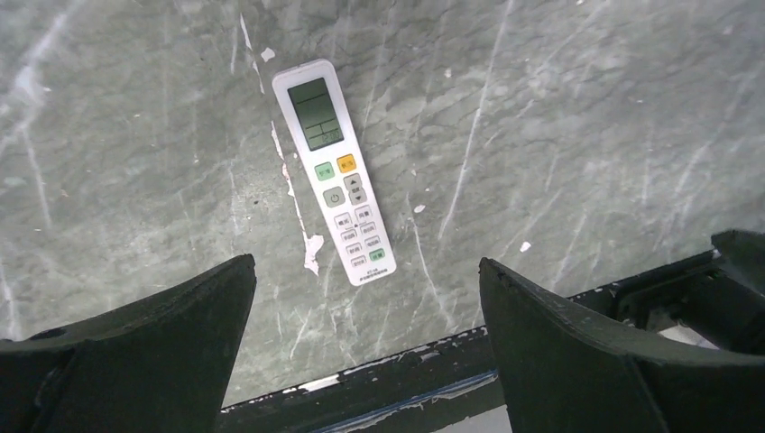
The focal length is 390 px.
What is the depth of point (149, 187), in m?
0.23
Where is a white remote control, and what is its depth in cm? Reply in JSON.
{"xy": [307, 85], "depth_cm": 21.5}
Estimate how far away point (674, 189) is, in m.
0.34
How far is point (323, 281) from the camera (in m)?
0.29
